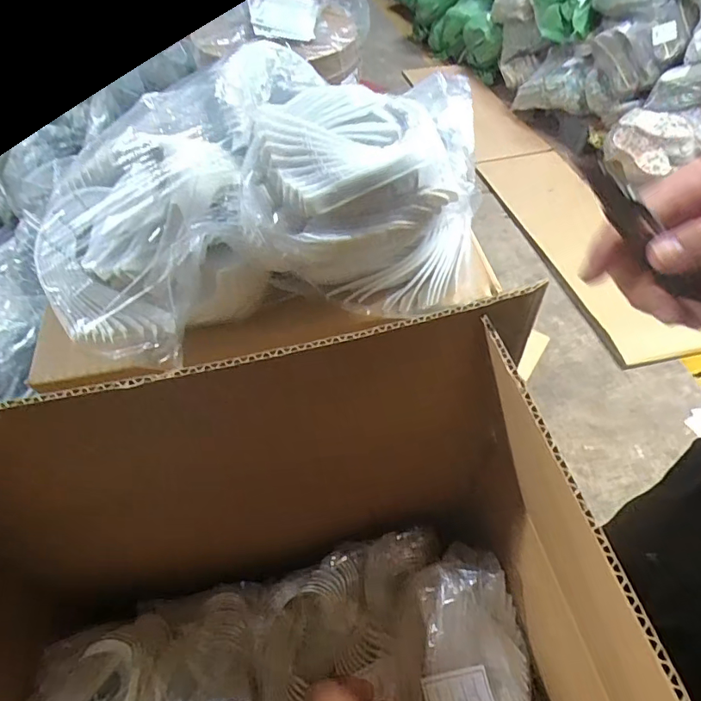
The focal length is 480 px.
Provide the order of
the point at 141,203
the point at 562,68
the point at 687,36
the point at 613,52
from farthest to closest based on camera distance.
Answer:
the point at 562,68 → the point at 613,52 → the point at 687,36 → the point at 141,203

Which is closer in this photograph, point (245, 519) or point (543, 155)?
point (245, 519)

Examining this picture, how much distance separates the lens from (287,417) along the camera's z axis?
418 mm

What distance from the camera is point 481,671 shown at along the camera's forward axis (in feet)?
1.279

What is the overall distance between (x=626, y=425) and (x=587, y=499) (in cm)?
25.7

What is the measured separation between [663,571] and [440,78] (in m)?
0.436

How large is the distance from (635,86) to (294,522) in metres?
2.251

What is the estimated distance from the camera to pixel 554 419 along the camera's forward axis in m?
1.309

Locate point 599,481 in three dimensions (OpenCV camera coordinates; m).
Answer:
(0.618, 0.326, 1.202)

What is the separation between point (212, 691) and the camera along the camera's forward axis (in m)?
0.437

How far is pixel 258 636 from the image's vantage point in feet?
1.528

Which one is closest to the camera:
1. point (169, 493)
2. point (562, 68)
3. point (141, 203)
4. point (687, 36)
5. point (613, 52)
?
point (141, 203)

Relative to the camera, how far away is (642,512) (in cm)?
46.1

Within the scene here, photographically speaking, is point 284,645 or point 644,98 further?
point 644,98

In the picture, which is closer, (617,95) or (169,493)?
(169,493)

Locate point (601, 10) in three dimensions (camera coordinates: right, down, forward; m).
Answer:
(1.074, -1.453, 2.074)

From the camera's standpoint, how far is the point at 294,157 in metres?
0.261

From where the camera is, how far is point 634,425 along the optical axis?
1.301 metres

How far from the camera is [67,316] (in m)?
0.303

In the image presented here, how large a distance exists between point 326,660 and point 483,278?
38.9 cm

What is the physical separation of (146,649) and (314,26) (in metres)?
0.916

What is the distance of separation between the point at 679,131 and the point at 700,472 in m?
1.806

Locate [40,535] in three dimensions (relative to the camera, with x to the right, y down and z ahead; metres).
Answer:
(-0.254, 0.152, 0.398)
